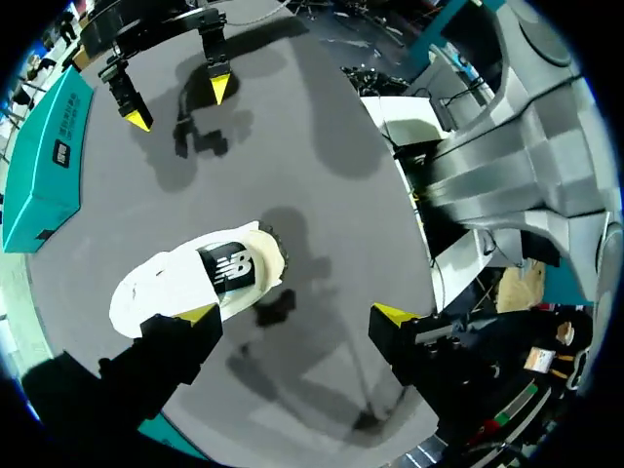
**Question:** what depth is the spot at (398, 68) at
Give it in centimetres.
**Answer:** Approximately 138.8 centimeters

**Question:** What's the z-distance of the spot at (314, 346) from the camera (centimetres)?
**Answer:** Approximately 29.4 centimeters

**Question:** How far is the spot at (177, 160) from me, looking through this camera (centimetres)?
**Answer:** Approximately 27.2 centimeters

**Question:** Please verify whether the lens is less than 16 centimeters from the spot at (347, 398). True or false?
**Answer:** False

**Question:** depth from camera for the spot at (187, 147)
Give it in centimetres.
**Answer:** Approximately 27.7 centimeters

